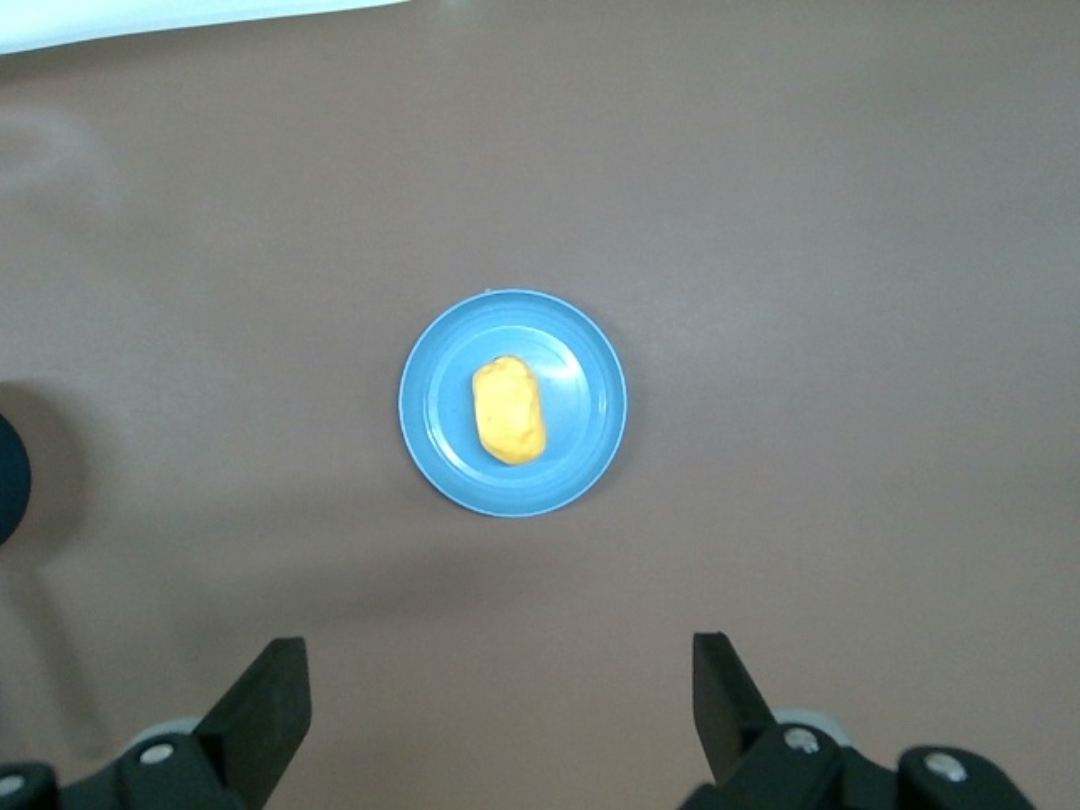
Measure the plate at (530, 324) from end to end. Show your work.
True span ≈ 19.8 cm
Edges: (513, 289), (513, 517)
Apparent span = 517 − 289 = 228 px
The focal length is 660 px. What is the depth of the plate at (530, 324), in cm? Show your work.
Distance = focal length × true span ÷ apparent span = 660 × 19.8 ÷ 228 = 57.3 cm
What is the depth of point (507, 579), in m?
0.588
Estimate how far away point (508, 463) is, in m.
0.558
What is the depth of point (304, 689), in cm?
14.7
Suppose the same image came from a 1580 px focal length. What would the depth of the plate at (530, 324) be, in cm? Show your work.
Distance = focal length × true span ÷ apparent span = 1580 × 19.8 ÷ 228 = 137.2 cm
